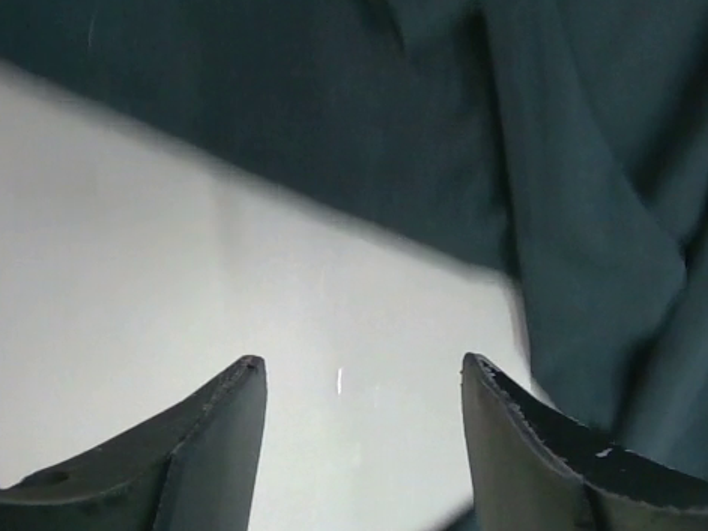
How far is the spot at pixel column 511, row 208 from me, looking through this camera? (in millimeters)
243
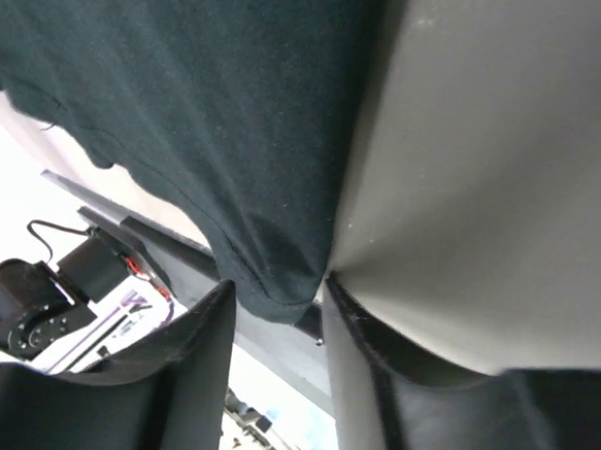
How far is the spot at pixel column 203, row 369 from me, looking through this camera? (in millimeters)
84
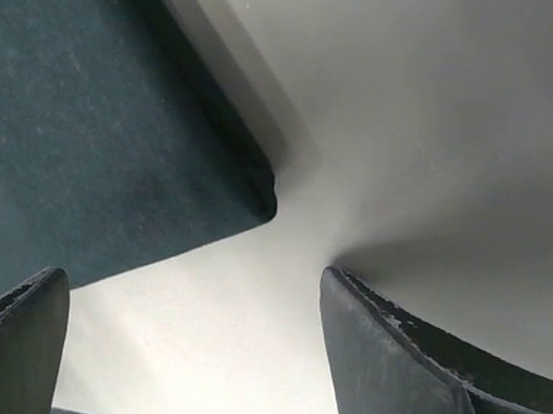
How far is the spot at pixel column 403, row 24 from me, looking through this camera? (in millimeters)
108
